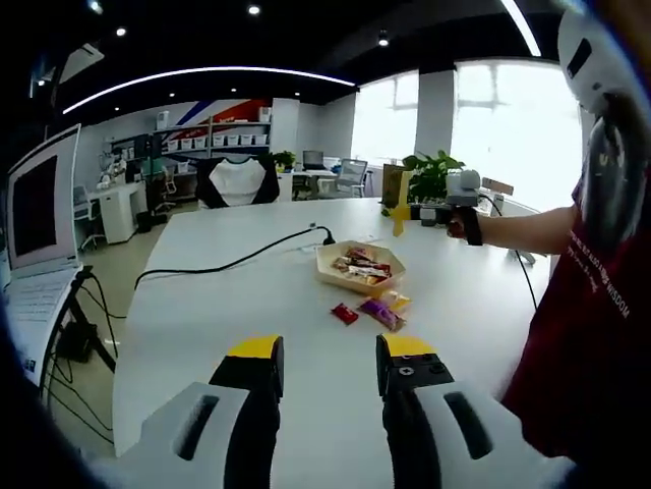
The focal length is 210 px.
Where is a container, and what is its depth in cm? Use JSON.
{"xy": [329, 254], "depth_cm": 53.9}
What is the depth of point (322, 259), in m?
0.523
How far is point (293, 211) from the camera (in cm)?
96.3
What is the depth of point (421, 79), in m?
2.244
